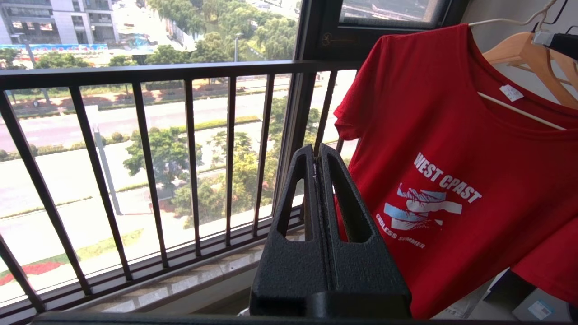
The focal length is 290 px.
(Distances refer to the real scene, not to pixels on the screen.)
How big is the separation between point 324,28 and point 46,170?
33.17 inches

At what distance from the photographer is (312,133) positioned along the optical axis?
113.9 centimetres

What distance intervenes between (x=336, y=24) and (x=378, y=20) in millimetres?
197

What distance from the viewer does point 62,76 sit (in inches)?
24.20

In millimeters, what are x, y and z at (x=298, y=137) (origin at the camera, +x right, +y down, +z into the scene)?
(13, -114, 1059)

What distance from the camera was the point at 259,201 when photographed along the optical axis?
4.113 ft

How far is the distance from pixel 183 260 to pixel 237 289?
0.289 m

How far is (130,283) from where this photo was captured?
3.448 ft

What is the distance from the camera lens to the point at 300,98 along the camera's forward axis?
0.971 meters

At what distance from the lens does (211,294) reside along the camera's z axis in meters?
1.216

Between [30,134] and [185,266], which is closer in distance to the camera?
[30,134]

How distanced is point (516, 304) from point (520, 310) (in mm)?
50

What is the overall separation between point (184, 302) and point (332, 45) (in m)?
1.083

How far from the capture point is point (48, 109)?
650mm

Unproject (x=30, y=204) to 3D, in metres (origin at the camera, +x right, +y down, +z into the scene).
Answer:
(-0.683, 0.089, 0.749)

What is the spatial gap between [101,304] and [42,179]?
0.514 meters

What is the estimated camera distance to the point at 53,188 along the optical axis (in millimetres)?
759

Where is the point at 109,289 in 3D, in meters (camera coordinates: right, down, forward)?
(-0.644, 0.413, 1.011)

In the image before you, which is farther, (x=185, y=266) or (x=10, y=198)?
(x=185, y=266)

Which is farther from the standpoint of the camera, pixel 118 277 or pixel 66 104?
pixel 118 277

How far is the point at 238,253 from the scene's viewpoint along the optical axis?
4.219ft
